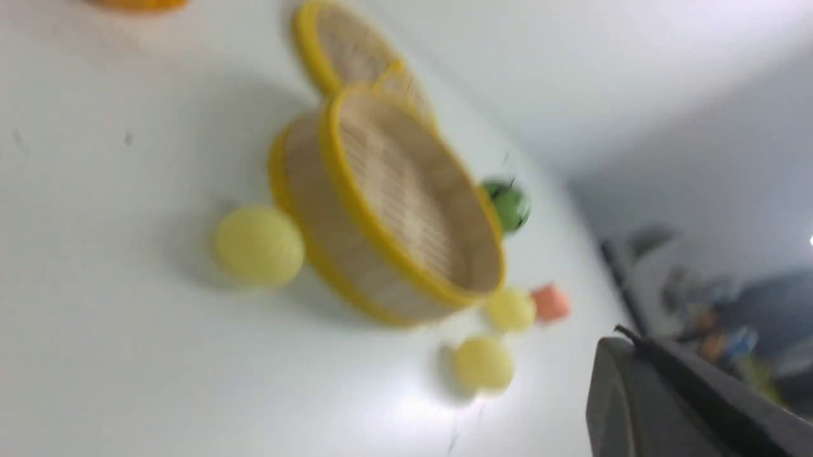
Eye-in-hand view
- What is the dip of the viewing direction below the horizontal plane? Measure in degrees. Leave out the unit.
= 25
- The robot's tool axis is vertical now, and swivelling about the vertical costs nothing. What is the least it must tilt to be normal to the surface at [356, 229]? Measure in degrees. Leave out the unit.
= 79
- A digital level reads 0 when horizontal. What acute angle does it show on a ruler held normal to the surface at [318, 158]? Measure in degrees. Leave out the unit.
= 6
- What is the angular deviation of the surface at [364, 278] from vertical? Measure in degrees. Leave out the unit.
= 11
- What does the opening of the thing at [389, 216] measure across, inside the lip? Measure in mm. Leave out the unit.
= 193
